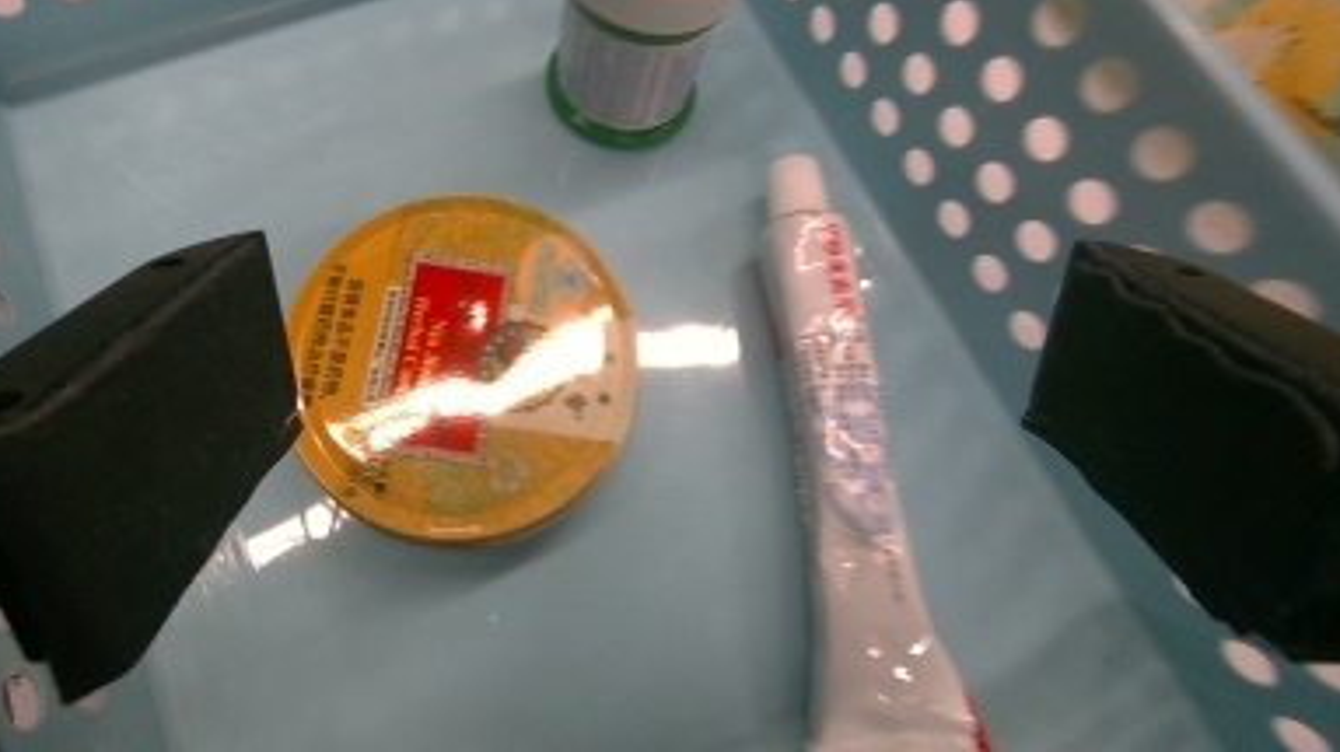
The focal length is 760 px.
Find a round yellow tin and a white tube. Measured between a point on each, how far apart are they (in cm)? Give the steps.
Round yellow tin: at (460, 320), depth: about 14.9 cm
White tube: at (893, 708), depth: about 14.0 cm
Gap in the image plane: about 10.9 cm
Depth gap = 14.9 - 14.0 = 0.9 cm
Straight-line distance = sqrt(gap in the image plane^2 + depth gap^2) = sqrt(10.9^2 + 0.9^2) = 10.9 cm
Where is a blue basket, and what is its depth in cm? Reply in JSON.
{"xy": [173, 78], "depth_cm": 19.1}
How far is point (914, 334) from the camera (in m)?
0.186
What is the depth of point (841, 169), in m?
0.200
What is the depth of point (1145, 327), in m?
0.071
